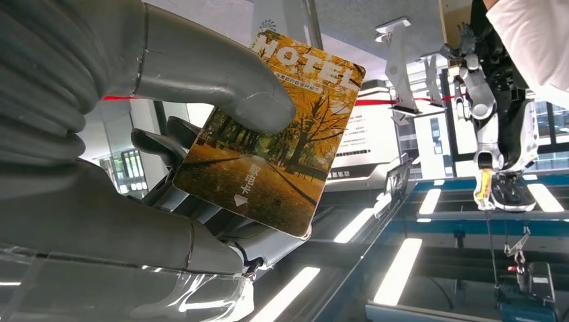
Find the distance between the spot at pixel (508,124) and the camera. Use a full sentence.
The spot at pixel (508,124) is at a depth of 1.7 meters.
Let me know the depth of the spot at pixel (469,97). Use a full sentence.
The distance between the camera and the spot at pixel (469,97) comes out to 1.7 meters.
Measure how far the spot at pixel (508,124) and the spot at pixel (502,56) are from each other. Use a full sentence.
The 3D distance between the spot at pixel (508,124) and the spot at pixel (502,56) comes to 0.4 meters.
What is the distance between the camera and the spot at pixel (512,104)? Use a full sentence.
The range from the camera to the spot at pixel (512,104) is 1.7 meters.
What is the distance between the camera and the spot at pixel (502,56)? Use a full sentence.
The camera depth at the spot at pixel (502,56) is 1.6 meters.
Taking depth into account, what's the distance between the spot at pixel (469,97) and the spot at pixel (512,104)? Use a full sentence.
The segment joining the spot at pixel (469,97) and the spot at pixel (512,104) has a length of 0.3 meters.
